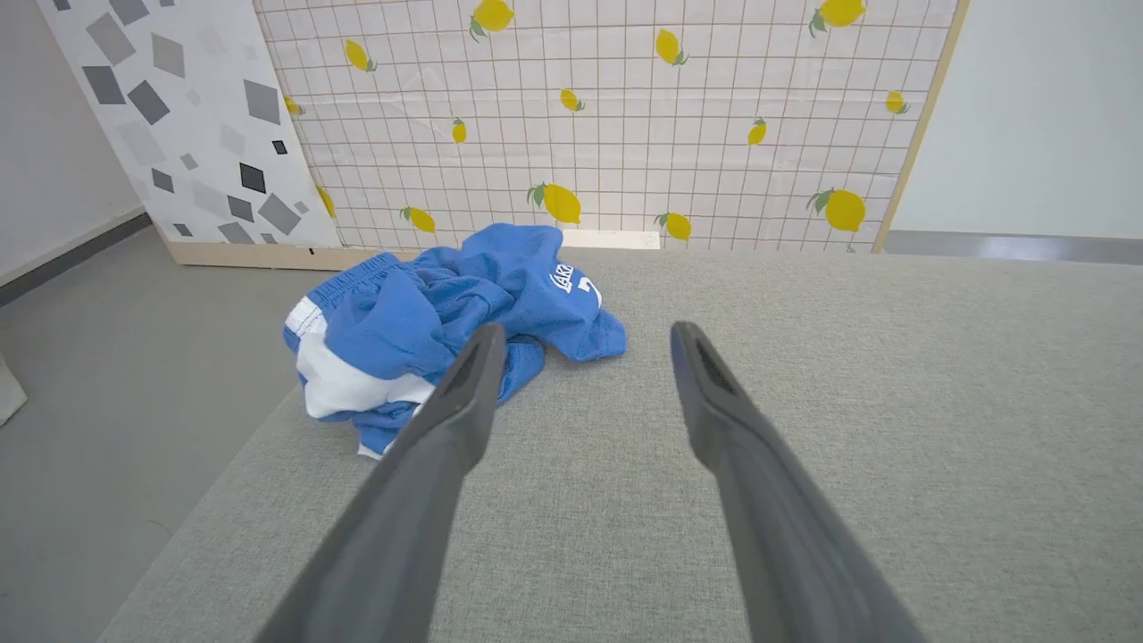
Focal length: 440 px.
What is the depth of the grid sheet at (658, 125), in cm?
86.9
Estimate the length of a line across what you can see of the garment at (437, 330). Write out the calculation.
Actual size ≈ 19.5 cm
Edge pixels: (304, 387), (578, 270)
Apparent size = √((578 − 304)² + (387 − 270)²) = 298 px
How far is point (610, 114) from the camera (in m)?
0.837
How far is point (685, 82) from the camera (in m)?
0.790
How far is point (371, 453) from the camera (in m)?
0.265
